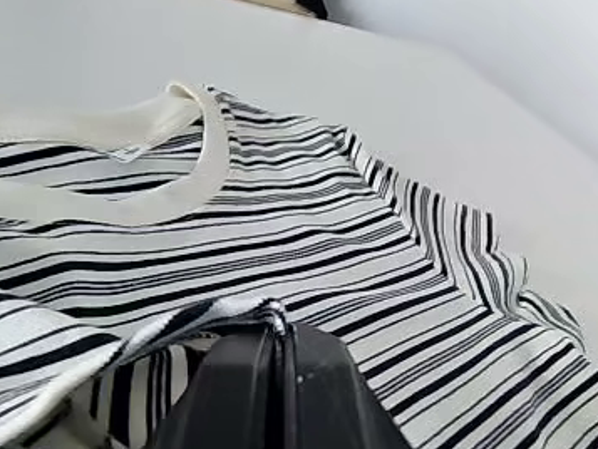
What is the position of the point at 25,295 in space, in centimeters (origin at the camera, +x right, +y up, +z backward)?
(-8.1, -2.1, -14.9)

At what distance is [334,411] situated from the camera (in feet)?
0.208

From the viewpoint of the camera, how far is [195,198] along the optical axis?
0.747 ft

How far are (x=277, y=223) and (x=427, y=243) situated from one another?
0.100 meters

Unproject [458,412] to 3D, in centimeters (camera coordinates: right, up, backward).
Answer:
(6.3, -7.4, -19.2)

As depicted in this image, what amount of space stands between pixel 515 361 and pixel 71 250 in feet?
0.654

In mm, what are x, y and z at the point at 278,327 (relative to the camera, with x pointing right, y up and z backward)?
(-4, -18, -87)

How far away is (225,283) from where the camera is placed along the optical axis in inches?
7.69

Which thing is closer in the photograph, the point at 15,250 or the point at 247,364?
the point at 247,364

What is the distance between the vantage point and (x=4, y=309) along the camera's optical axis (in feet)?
0.406

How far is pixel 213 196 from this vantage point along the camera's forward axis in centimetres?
23.5

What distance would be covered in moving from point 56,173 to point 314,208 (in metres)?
0.122

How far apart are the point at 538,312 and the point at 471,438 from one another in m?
0.128

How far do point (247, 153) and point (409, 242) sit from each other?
0.102 metres

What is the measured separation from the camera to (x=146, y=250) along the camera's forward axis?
0.623ft

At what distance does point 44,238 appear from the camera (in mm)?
171

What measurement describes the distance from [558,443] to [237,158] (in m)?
0.202

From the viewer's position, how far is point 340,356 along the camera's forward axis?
0.252ft

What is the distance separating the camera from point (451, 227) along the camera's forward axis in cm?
32.7
